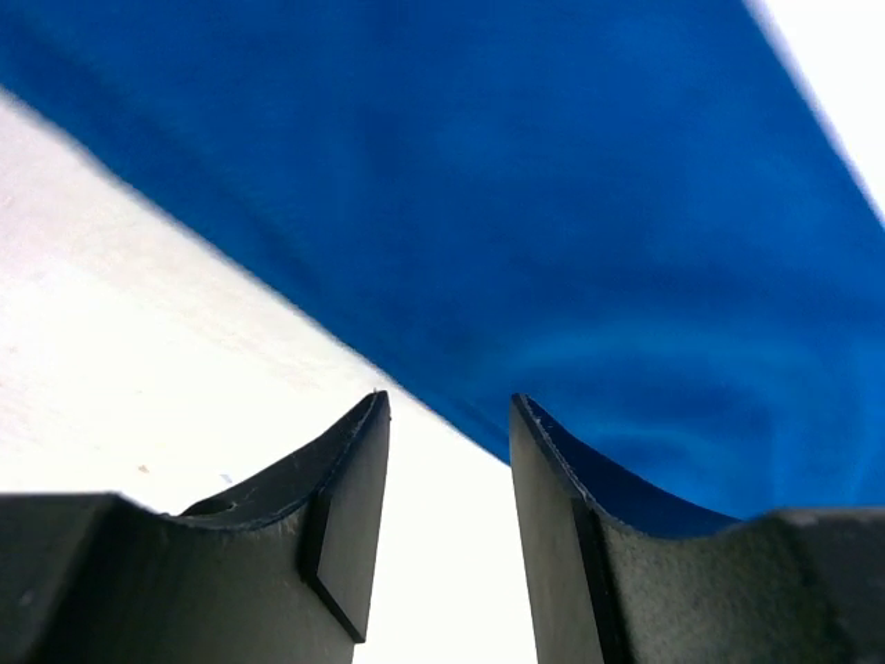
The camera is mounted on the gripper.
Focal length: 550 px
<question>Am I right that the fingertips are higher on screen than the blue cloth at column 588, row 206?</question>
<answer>No.</answer>
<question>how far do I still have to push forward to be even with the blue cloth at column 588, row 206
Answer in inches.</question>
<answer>2in.</answer>
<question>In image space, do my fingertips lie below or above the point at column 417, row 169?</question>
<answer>In the picture, the fingertips are below the point at column 417, row 169.</answer>
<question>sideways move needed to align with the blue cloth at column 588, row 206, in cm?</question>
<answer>Something like 4cm right.</answer>
